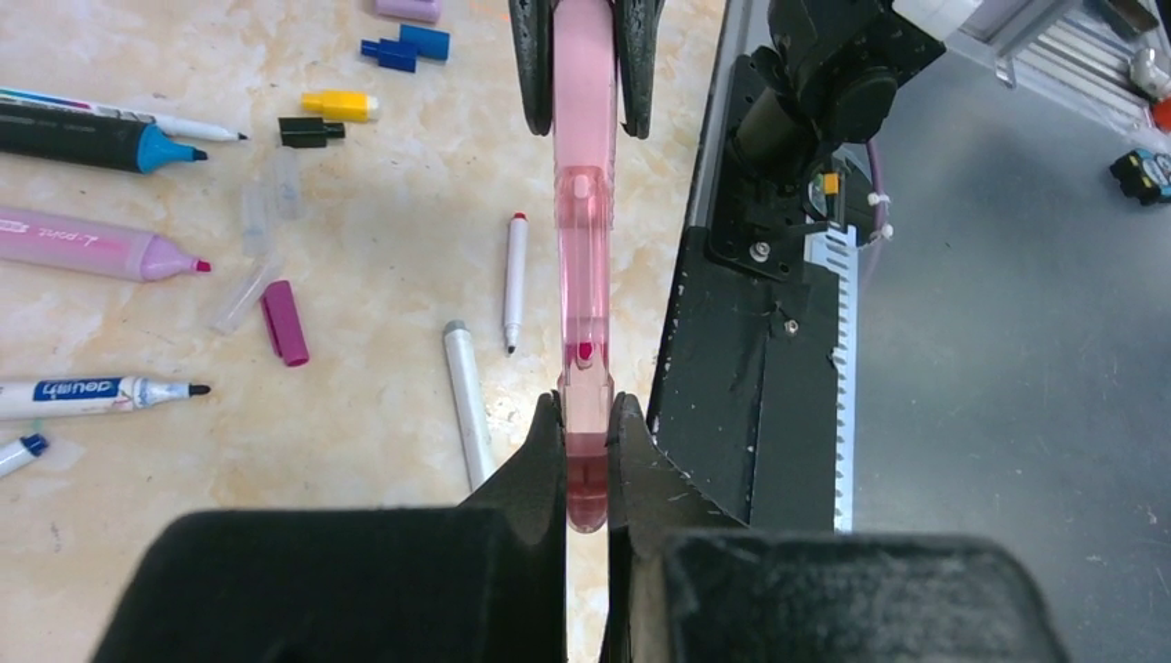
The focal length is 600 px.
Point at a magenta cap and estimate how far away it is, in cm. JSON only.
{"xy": [278, 304], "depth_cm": 28.3}
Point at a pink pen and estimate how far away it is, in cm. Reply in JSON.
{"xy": [50, 241], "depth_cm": 25.9}
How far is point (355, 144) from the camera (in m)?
0.342
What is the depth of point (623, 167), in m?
0.399
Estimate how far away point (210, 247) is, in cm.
29.4
